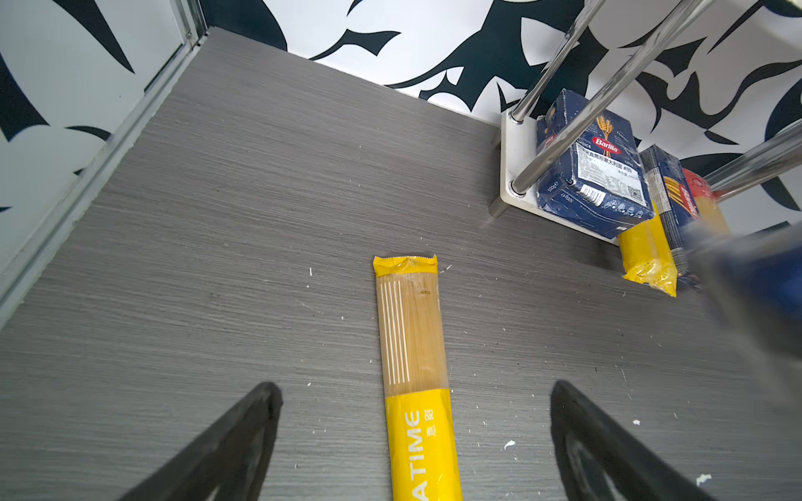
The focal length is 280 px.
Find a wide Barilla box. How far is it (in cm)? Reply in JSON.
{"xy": [591, 188], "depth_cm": 37.8}
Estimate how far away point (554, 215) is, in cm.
42.9
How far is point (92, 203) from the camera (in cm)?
31.1
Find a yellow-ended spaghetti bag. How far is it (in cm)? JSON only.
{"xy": [424, 466], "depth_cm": 26.6}
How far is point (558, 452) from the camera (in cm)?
8.3
